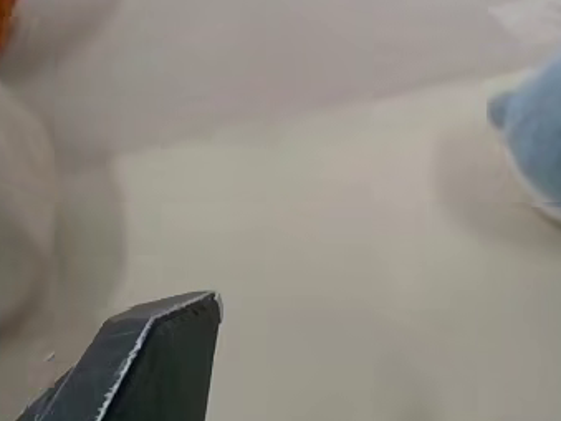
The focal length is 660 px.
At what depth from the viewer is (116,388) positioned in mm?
66

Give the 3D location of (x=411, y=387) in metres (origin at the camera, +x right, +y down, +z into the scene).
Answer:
(0.037, 0.051, 0.181)

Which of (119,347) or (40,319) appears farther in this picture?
(40,319)

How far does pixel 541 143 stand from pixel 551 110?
0.01 m

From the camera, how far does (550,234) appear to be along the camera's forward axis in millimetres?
206

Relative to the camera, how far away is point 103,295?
0.22m

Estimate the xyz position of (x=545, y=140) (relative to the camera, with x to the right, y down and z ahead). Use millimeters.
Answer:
(87, -23, 207)

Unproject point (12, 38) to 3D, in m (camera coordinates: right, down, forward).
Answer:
(-0.164, -0.104, 0.437)

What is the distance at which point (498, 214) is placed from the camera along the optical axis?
220mm

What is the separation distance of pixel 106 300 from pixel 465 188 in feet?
0.43

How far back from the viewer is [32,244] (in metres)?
0.24

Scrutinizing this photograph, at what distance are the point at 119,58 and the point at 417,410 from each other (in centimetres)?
28.7

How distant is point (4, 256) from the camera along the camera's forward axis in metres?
0.23

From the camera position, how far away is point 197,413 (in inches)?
3.48

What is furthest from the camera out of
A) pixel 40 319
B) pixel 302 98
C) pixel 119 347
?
pixel 302 98

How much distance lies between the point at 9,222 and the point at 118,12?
24.8cm

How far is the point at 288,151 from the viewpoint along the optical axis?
0.929 feet

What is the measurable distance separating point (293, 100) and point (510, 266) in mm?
149

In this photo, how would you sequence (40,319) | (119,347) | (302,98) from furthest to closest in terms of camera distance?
(302,98) → (40,319) → (119,347)

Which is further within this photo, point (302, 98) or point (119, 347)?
point (302, 98)

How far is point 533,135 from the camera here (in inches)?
8.28

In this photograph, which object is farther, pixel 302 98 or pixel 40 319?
pixel 302 98

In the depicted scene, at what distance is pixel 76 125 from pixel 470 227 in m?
0.21
